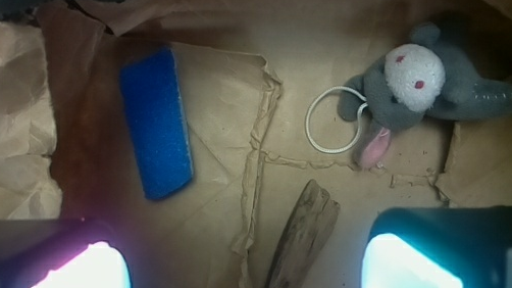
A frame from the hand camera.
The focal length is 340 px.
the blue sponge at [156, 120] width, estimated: 2.9 centimetres
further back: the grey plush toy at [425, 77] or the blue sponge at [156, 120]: the blue sponge
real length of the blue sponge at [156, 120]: 7.1 centimetres
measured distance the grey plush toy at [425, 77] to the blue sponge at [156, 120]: 12.7 centimetres
